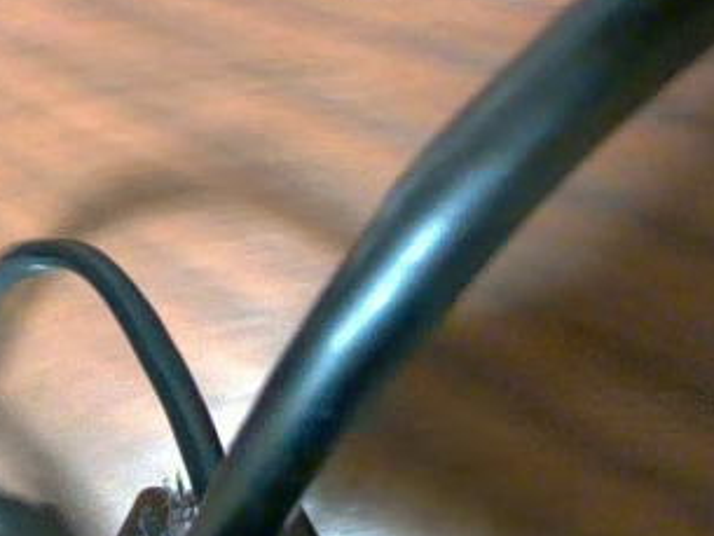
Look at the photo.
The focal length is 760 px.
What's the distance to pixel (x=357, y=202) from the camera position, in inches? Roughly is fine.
~4 inches
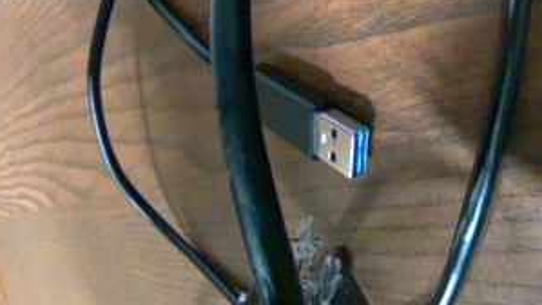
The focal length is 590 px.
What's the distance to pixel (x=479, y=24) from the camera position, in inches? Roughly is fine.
~4 inches
